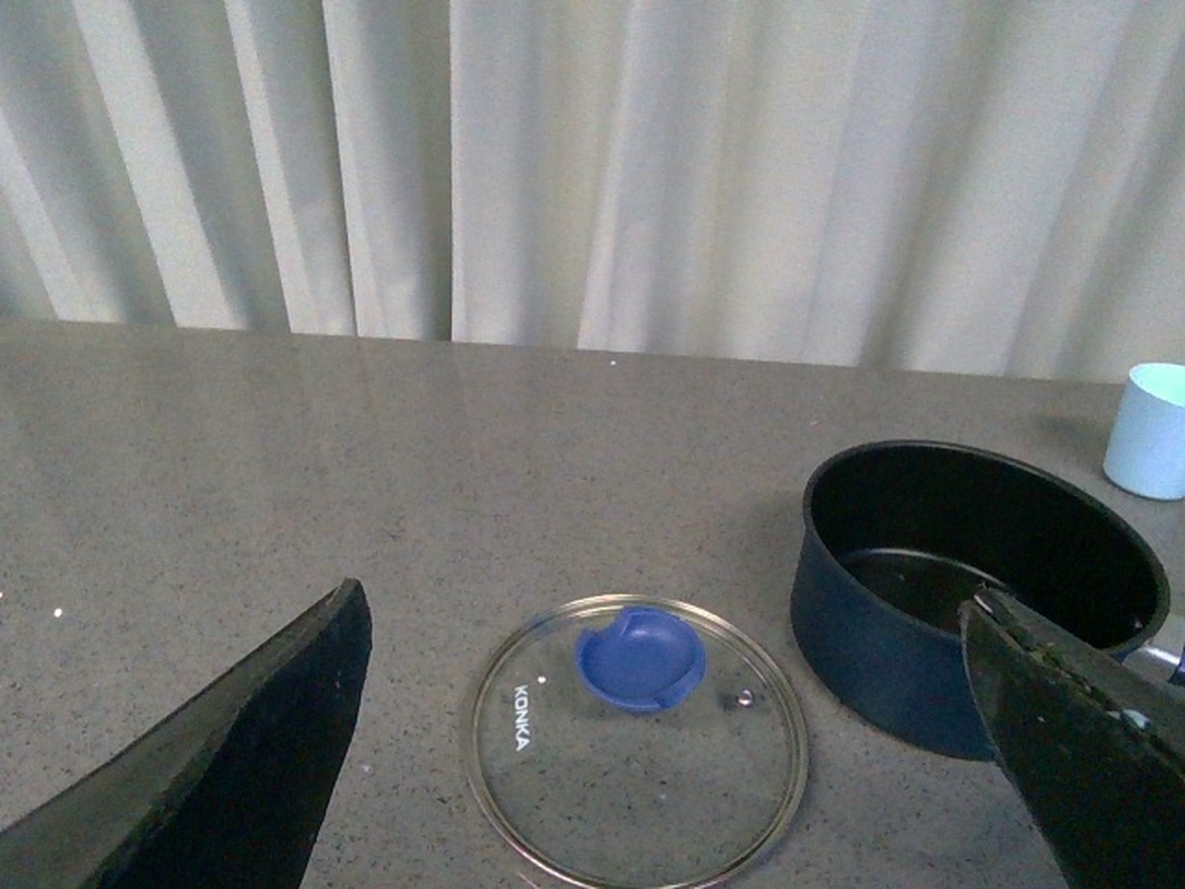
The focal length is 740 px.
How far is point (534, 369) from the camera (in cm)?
71.5
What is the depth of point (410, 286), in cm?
72.6
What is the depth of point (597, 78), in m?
0.62
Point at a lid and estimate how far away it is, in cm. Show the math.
Location: (636, 741)
Endpoints: (463, 740), (806, 740)
Span in the image = 806 - 463 = 343 px
True span ≈ 16.4 cm
Distance = focal length * true span / span in the image = 740 * 16.4 / 343 = 35.4 cm
